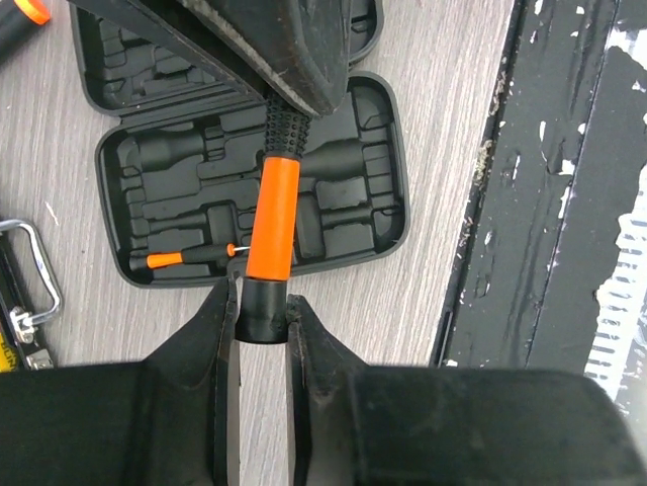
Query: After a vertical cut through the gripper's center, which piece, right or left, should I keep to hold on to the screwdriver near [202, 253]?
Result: left
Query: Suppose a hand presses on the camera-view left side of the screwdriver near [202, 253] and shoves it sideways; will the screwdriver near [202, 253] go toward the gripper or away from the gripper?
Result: toward the gripper
